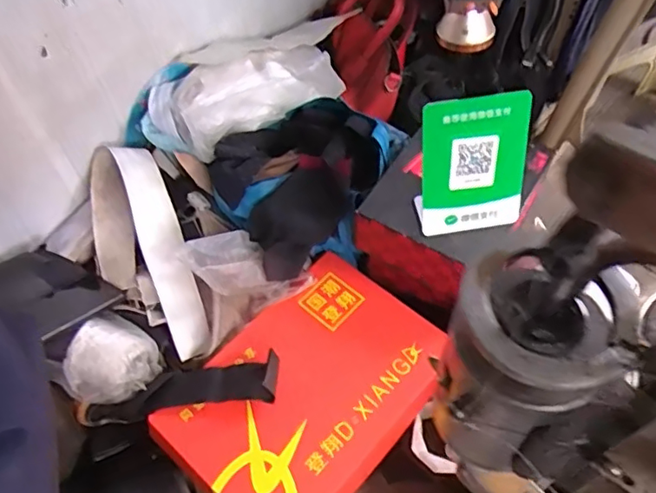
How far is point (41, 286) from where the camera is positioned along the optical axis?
2.313 feet

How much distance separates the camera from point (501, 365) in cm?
18.2

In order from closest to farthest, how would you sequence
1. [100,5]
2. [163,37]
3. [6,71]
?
[6,71] → [100,5] → [163,37]

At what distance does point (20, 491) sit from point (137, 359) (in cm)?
36.9

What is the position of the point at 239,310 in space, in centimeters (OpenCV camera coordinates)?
(-11.1, 8.1, 73.8)

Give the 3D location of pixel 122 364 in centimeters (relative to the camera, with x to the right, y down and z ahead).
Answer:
(-22.9, 13.2, 65.0)

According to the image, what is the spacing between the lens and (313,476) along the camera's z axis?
613mm

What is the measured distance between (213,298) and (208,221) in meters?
0.112

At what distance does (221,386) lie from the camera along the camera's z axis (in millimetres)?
649

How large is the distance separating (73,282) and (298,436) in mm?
349

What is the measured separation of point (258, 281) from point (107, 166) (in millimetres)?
260

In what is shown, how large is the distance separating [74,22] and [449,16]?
0.451 m

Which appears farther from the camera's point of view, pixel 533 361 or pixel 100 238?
pixel 100 238

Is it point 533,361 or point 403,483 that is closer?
point 533,361

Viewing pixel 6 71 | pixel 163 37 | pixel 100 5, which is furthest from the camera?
pixel 163 37

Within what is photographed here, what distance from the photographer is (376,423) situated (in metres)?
0.638

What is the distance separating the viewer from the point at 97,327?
686mm

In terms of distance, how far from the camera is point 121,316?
71.1 cm

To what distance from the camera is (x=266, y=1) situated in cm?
96.5

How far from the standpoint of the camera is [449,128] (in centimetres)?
57.3

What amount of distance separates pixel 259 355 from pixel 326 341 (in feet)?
0.267

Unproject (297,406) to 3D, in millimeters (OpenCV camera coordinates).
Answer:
(-34, 177, 646)
